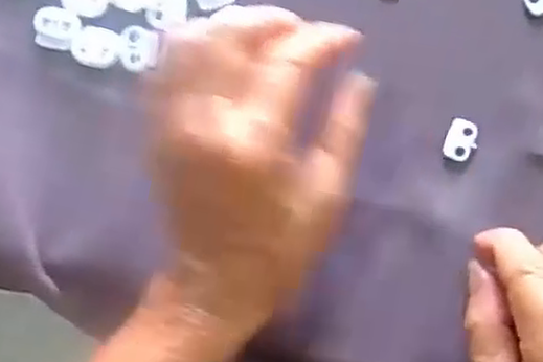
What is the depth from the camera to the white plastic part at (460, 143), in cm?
35.9
